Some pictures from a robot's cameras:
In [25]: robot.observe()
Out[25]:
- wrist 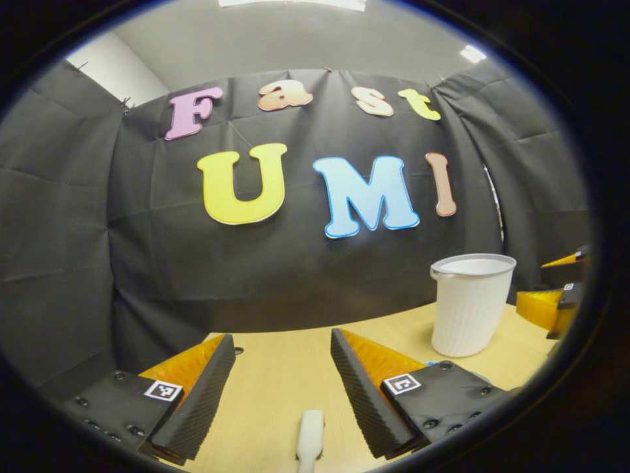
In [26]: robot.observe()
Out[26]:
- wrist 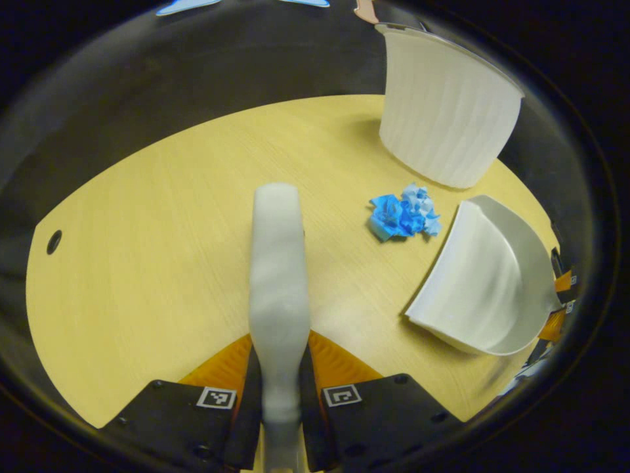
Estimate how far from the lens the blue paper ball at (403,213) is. 203 millimeters.
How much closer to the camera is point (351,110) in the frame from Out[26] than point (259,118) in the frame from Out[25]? 318 millimeters.
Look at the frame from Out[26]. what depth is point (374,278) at 188 millimeters.
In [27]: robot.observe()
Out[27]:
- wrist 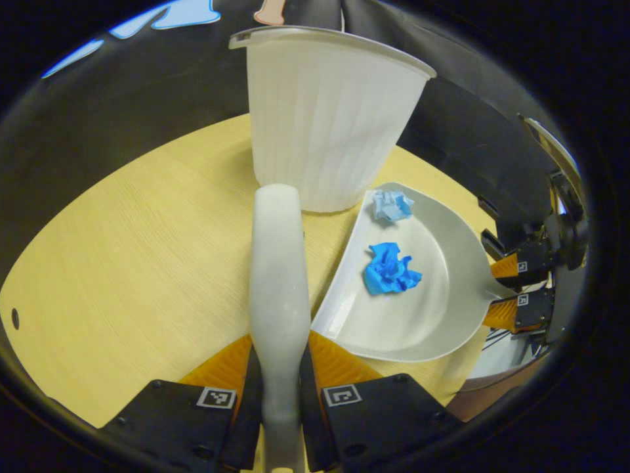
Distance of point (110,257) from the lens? 185 millimeters.
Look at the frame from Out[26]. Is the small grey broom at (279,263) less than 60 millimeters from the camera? Nope.
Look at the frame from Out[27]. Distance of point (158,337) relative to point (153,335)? 8 millimeters.
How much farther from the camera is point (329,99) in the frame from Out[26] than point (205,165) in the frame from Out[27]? 132 millimeters.
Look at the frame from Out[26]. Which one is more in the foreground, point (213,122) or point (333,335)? Point (333,335).
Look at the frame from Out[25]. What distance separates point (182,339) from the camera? 598 millimeters.
